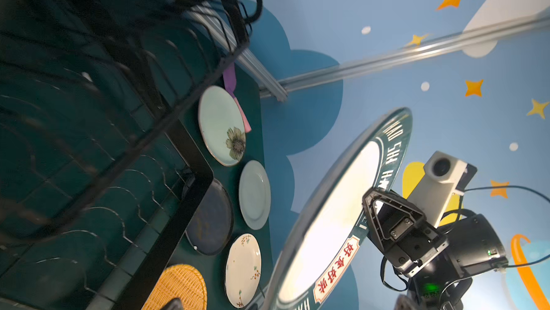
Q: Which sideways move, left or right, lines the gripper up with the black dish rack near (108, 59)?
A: left
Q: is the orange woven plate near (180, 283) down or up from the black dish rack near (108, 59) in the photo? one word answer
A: down
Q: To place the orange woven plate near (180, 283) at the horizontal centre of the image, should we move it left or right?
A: right
